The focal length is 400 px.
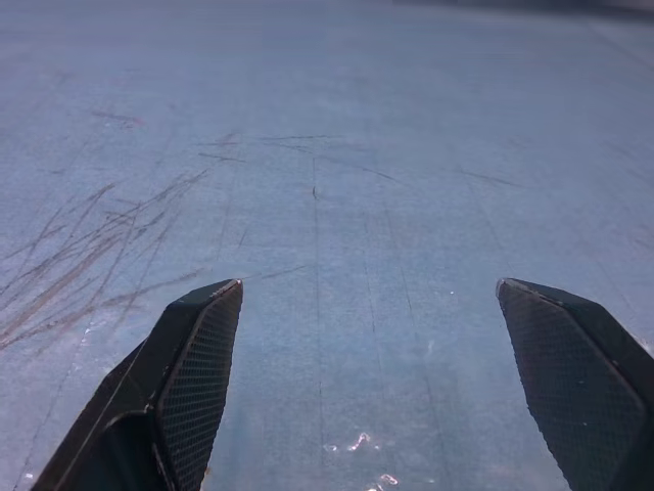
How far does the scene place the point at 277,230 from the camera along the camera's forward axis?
17.1cm

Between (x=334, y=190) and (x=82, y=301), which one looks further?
(x=334, y=190)

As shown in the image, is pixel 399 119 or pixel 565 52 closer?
pixel 399 119

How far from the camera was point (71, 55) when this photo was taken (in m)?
0.267

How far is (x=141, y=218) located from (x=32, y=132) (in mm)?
92

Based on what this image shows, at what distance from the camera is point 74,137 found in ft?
0.662

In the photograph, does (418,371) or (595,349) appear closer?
(595,349)

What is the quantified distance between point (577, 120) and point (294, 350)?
0.260m

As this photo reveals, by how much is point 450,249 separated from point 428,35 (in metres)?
0.277

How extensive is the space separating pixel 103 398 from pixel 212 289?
0.036 meters

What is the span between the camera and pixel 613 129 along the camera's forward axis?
268mm

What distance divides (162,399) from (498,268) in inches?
5.69

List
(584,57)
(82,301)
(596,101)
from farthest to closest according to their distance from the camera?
(584,57) > (596,101) > (82,301)

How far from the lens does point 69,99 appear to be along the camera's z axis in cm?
22.7

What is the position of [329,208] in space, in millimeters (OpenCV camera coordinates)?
(3, -18, 184)

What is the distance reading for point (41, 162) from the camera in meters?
0.186

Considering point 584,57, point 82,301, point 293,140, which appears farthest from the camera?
point 584,57

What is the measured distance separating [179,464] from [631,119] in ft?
1.138

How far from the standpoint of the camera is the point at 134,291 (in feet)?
0.465

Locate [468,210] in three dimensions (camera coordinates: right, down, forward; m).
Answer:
(0.070, -0.019, 0.194)

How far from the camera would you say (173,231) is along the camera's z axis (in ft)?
0.536

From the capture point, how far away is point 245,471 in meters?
0.106

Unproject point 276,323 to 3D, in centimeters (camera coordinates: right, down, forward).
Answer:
(-1.6, 2.6, 13.9)
